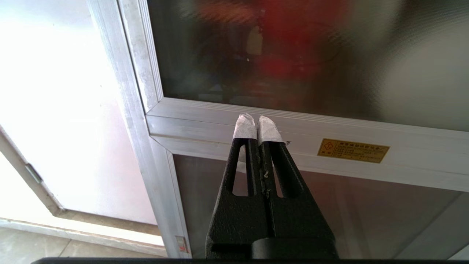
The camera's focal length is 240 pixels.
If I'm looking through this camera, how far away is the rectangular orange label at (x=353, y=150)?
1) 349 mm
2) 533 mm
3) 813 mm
1)
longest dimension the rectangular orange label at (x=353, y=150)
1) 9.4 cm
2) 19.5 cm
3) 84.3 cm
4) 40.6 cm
1)
